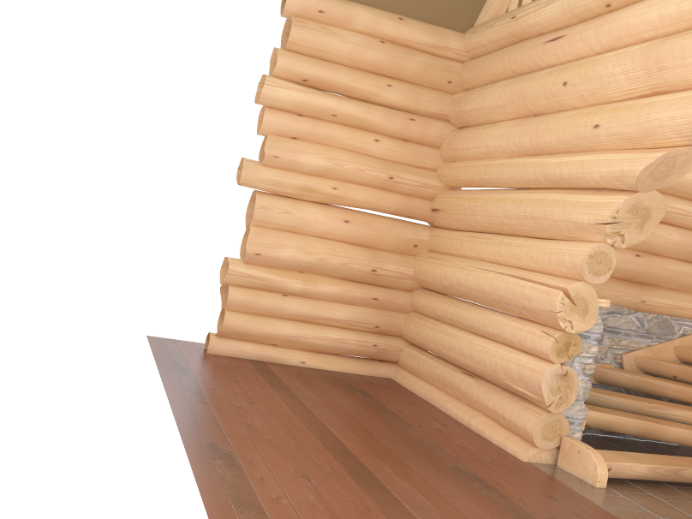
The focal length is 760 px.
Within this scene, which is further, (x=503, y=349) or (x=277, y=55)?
(x=277, y=55)

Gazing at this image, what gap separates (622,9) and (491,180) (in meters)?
2.27

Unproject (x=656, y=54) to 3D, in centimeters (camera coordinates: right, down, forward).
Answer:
(242, -160, 590)

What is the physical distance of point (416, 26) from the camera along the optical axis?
9145mm

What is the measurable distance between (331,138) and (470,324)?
9.09 feet

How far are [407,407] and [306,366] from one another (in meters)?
1.64

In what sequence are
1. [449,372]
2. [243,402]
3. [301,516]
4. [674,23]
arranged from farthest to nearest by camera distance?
1. [449,372]
2. [243,402]
3. [674,23]
4. [301,516]

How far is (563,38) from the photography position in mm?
7300

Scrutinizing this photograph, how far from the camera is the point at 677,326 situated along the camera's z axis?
8.68m

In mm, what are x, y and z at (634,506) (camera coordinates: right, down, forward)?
(2211, 1895, 5907)

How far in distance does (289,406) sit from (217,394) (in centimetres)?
66

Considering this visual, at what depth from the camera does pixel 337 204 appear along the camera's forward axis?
30.3 ft

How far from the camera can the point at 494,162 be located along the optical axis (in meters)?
8.19

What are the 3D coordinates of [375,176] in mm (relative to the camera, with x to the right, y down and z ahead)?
(357, -1000, 9166)

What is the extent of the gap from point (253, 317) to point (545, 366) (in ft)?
12.0

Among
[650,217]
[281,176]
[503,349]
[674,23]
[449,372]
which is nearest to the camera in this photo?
[674,23]

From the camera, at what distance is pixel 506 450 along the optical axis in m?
6.89

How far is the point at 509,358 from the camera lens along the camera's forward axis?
23.5ft

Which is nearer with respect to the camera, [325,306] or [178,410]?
[178,410]

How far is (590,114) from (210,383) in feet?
14.0

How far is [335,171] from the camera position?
356 inches

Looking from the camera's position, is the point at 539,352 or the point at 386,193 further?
the point at 386,193

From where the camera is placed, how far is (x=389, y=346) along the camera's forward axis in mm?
9447
